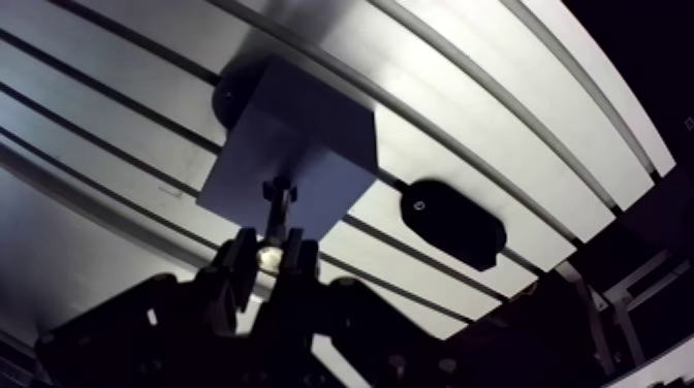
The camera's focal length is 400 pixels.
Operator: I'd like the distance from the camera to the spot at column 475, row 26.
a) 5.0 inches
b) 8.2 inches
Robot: b
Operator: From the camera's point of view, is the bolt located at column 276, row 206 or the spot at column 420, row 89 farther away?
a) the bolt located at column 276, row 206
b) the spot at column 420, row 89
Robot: b
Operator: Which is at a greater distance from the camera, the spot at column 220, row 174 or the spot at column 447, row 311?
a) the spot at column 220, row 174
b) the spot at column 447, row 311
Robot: b
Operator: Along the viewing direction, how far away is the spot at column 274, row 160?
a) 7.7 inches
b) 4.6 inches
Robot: a
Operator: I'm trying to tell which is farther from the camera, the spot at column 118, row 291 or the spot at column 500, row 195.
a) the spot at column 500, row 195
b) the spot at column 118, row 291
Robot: b
